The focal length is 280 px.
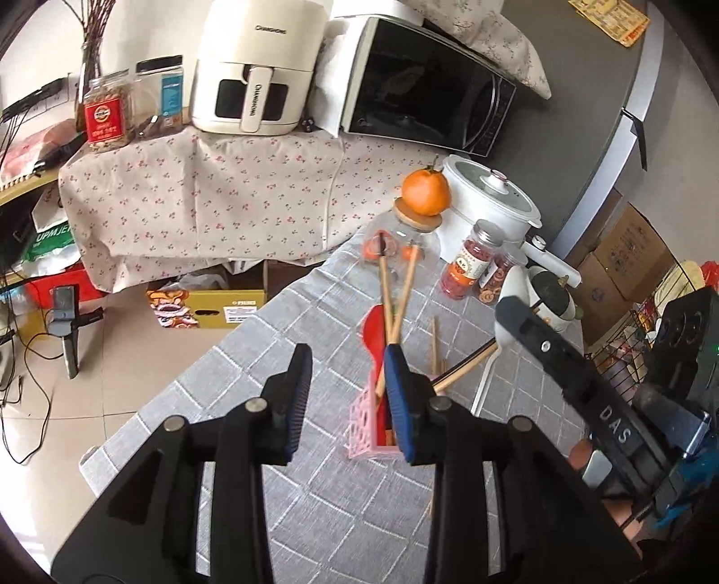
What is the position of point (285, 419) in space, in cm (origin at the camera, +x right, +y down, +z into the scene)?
(-1.9, 4.1, 7.4)

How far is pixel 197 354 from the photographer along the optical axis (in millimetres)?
549

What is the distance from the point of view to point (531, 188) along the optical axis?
2.261ft

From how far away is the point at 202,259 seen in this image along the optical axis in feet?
1.74

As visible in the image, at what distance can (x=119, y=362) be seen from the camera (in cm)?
46.5

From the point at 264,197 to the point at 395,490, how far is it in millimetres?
552

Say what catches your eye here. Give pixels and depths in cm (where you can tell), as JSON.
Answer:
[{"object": "air fryer", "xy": [261, 67], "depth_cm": 30.8}, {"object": "pink perforated utensil holder", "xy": [365, 421]}, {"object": "grey checked tablecloth", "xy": [279, 342], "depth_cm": 34.7}, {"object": "white cooker", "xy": [490, 197], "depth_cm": 41.4}, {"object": "microwave", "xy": [427, 90], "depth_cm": 44.3}]

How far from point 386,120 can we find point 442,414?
21.10 inches

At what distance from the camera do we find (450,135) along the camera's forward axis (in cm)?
56.6

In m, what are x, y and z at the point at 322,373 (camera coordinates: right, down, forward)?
(-0.031, 0.112, 0.332)

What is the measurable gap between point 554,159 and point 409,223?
0.62m

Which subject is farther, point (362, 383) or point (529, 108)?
point (529, 108)

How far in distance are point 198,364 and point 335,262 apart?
0.903ft

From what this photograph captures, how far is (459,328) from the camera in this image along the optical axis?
1.427 feet

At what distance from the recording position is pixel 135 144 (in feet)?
1.09

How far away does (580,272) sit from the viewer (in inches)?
35.62

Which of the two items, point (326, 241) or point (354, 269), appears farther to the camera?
point (326, 241)

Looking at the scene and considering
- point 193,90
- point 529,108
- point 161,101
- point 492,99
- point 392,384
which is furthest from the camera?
point 529,108
